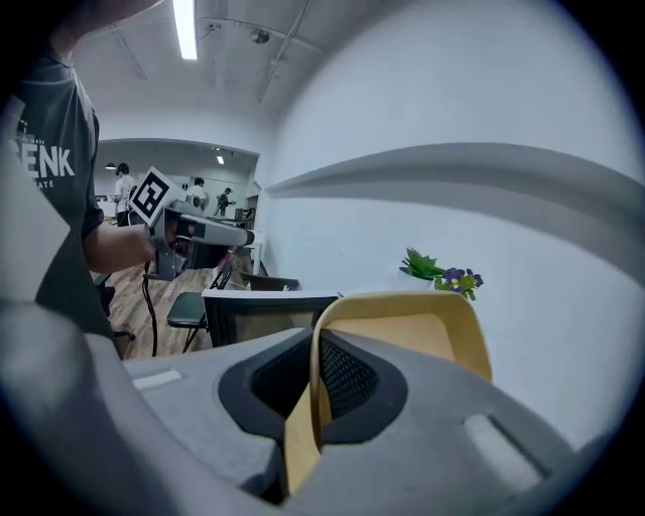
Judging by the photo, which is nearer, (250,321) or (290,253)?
(250,321)

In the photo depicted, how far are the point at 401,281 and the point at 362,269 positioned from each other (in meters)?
0.372

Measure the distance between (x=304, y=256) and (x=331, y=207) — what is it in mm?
517

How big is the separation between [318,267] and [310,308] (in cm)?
75.2

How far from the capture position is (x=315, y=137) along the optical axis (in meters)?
0.966

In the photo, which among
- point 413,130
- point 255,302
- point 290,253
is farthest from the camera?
point 290,253

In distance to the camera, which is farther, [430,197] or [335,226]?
[335,226]

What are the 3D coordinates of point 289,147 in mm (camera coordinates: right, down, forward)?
(-343, -1211, 1468)

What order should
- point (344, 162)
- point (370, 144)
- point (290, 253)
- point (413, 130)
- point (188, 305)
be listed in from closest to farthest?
point (413, 130) < point (370, 144) < point (344, 162) < point (188, 305) < point (290, 253)

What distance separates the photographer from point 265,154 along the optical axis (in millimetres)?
2405

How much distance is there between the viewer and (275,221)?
7.330ft

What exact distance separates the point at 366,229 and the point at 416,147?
1.473ft

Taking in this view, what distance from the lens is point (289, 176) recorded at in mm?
1370

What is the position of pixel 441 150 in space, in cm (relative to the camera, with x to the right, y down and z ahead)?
(38.1, -33.2, 34.5)

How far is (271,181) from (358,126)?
176.3 centimetres

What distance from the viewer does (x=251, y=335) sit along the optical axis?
1.236ft

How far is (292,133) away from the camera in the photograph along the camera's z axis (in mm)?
1444

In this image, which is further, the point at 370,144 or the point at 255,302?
the point at 370,144

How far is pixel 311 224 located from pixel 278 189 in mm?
1320

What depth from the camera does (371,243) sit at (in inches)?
29.35

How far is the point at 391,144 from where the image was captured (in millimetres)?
459

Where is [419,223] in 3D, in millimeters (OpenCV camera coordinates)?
(392, -131, 534)

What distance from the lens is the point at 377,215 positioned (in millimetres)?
714
